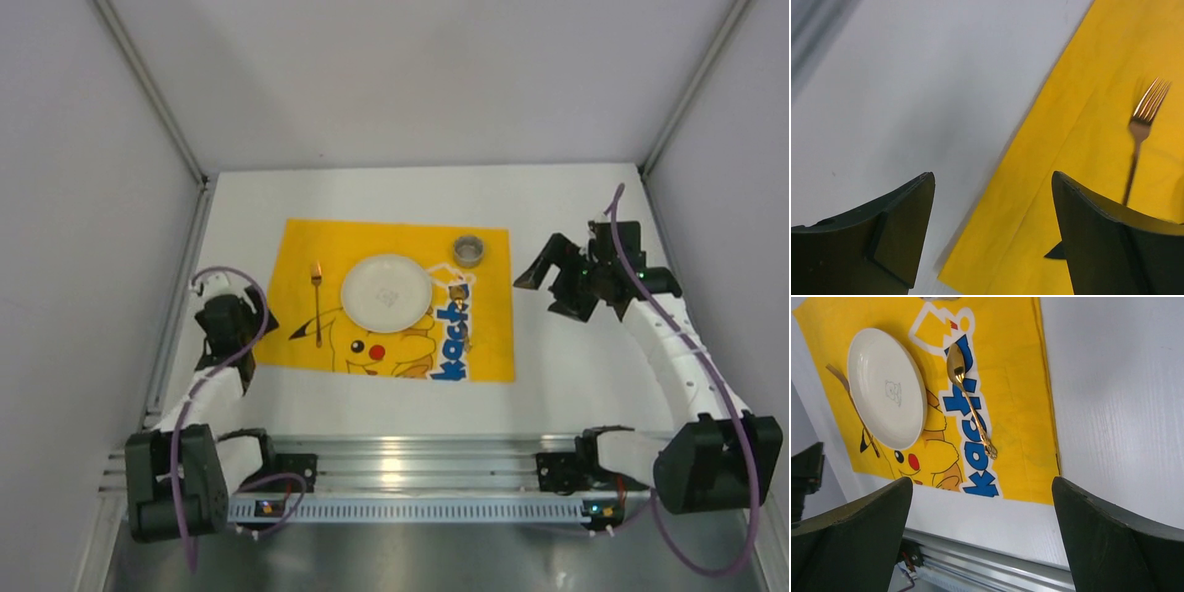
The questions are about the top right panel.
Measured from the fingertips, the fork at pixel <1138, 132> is 17 cm away.
